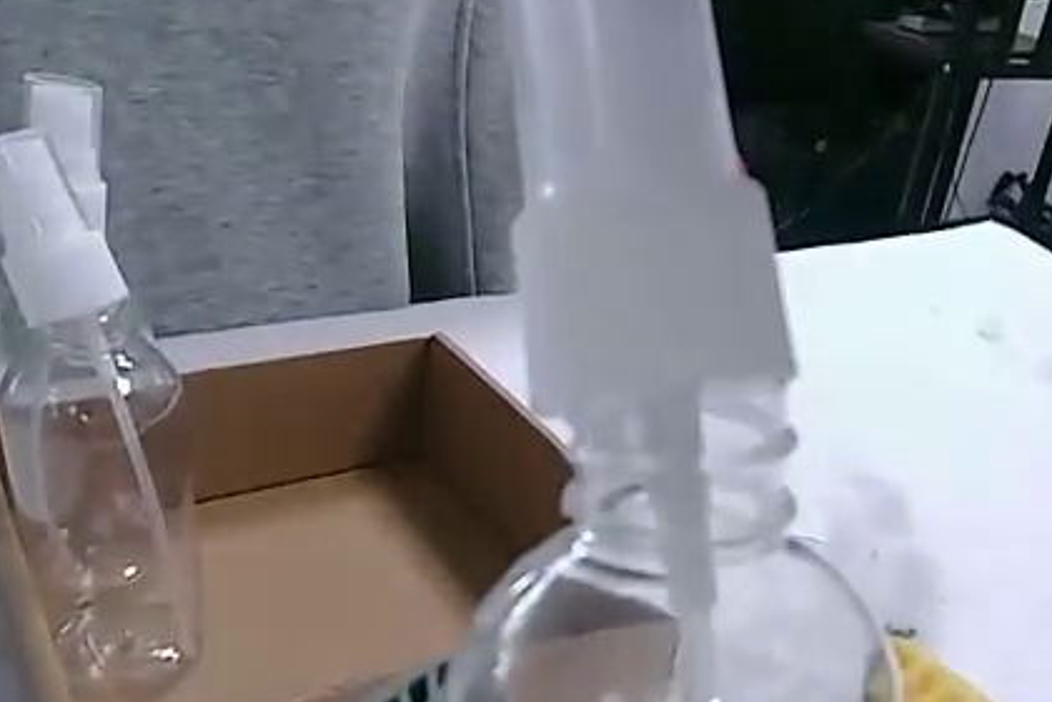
The width across the bottle near (91, 397) works out to 4.3 cm.
